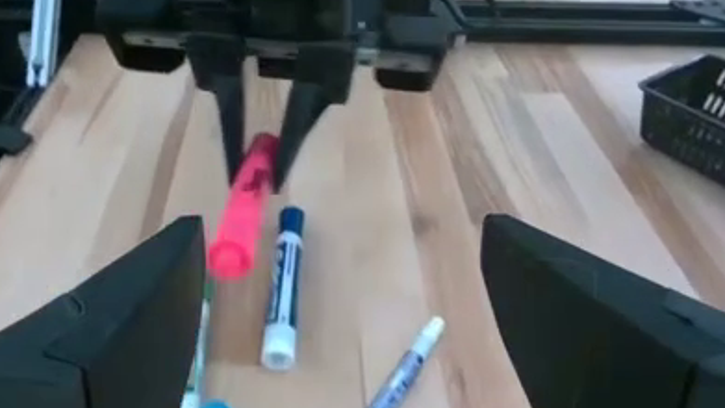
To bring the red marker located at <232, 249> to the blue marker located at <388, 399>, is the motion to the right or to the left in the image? Right.
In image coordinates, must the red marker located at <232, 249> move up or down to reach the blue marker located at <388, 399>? Down.
